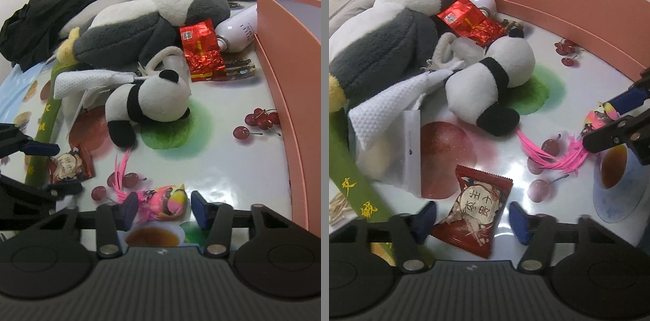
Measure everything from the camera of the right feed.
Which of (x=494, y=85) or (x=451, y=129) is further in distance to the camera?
(x=451, y=129)

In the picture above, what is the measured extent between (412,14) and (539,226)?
29.5 centimetres

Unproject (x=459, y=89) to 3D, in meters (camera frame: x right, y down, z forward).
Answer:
(-0.027, -0.065, 0.177)

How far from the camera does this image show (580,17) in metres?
0.202

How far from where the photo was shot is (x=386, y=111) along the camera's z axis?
0.515 feet

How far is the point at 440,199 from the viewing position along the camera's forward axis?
7.24 inches

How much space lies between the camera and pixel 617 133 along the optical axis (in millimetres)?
124

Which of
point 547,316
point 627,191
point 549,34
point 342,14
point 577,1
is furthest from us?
point 342,14

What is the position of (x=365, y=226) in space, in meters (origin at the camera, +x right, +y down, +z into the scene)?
(-0.057, 0.032, 0.077)

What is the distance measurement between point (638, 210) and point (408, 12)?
0.368 meters

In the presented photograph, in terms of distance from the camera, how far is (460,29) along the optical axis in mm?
246

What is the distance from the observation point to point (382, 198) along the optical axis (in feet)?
0.622

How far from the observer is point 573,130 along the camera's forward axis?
19.4 cm

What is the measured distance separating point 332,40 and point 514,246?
0.335 meters

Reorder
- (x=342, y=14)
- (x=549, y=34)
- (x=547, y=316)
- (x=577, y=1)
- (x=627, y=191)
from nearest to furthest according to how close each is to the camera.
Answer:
(x=547, y=316) < (x=627, y=191) < (x=577, y=1) < (x=549, y=34) < (x=342, y=14)

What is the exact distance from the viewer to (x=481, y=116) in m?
0.183

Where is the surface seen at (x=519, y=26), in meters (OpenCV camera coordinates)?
(0.055, -0.223, 0.278)

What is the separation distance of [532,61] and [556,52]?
93mm

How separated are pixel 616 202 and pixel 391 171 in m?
0.227

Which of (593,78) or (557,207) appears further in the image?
(593,78)

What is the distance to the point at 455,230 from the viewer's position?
0.488 feet

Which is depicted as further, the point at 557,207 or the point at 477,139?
the point at 477,139

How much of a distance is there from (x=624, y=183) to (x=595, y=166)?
3.8 cm
